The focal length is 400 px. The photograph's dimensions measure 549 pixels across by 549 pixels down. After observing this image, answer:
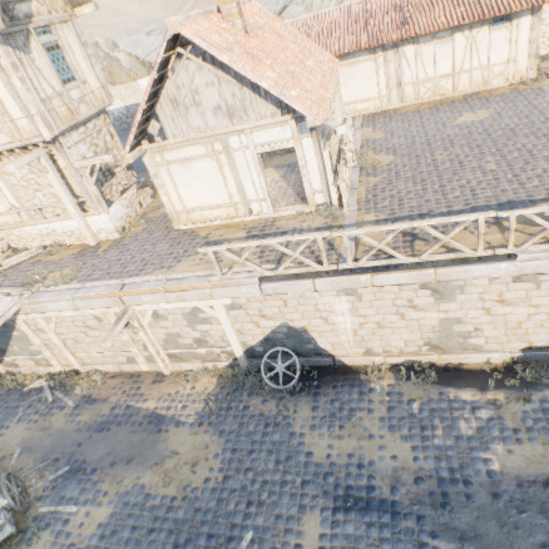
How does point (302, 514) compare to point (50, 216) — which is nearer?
point (302, 514)

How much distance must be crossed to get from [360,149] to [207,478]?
12504 millimetres

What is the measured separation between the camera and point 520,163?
11948 millimetres

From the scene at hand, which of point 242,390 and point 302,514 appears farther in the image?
point 242,390

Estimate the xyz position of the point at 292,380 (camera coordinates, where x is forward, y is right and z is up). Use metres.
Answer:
(11.91, 0.55, -3.12)

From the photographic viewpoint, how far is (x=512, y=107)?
15564 millimetres

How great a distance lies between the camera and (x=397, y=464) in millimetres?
9214

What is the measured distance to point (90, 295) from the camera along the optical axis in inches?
476

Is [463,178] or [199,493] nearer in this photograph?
[199,493]

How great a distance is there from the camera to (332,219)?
1216 cm

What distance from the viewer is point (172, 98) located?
37.6 feet

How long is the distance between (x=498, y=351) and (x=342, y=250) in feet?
15.9

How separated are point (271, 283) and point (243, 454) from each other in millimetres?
4445

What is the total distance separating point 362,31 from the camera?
57.7ft

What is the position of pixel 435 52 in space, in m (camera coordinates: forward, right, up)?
(17.27, 7.07, 9.77)

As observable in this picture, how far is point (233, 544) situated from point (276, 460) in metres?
1.98

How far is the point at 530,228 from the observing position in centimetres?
943

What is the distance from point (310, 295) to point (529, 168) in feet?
24.9

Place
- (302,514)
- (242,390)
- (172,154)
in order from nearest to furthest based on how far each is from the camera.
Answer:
(302,514) < (242,390) < (172,154)

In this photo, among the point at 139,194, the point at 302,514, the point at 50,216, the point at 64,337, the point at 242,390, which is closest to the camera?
the point at 302,514

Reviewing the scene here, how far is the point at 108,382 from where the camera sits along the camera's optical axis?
1390 centimetres

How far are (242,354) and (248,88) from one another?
7640 millimetres

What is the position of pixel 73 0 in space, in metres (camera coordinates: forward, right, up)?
(13.92, -7.01, 9.57)
